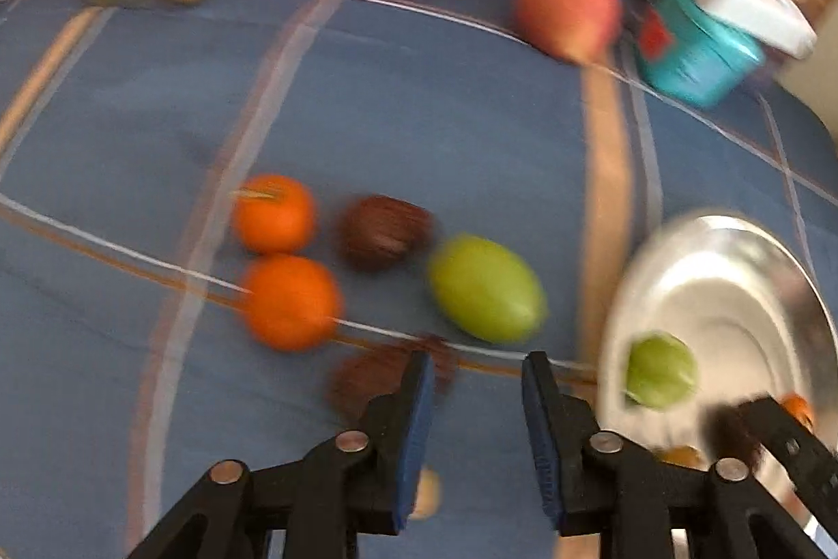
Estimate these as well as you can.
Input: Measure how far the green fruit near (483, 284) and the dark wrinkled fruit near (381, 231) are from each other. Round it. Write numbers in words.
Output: Five centimetres.
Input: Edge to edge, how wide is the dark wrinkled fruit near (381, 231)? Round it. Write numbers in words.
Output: Four centimetres.
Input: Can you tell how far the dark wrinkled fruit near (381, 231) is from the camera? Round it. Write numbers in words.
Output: Seventeen centimetres.
